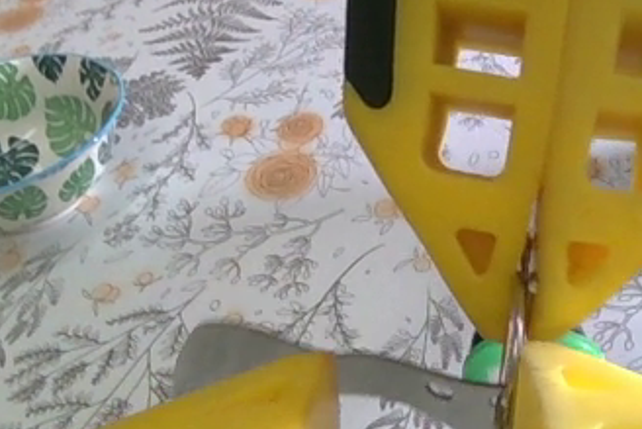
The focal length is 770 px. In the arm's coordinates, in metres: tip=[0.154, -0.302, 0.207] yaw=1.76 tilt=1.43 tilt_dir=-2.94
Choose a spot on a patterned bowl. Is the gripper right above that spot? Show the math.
Patterned bowl: at (0, 147)
Spot straight below the gripper: below the image
Gap right in the image: about -0.253 m
Gap up in the image: about 0.282 m
Image right, in the arm's axes = (cos(yaw), sin(yaw)) = (cos(1.76), sin(1.76)) = (-0.188, 0.982)
Image up, in the arm's axes = (-sin(yaw), cos(yaw)) = (-0.982, -0.188)
Move = gap right * image right + gap up * image up = -0.253 * (-0.188, 0.982) + 0.282 * (-0.982, -0.188) = (-0.229, -0.301) m
Goal = tip + move = (0.154, -0.302) + (-0.229, -0.301) = (-0.075, -0.603) m
Length of the move = sqrt((-0.229)^2 + (-0.301)^2) = 0.378 m
Lined up (within 0.02 m)? 0.378 >= 0.02, so no
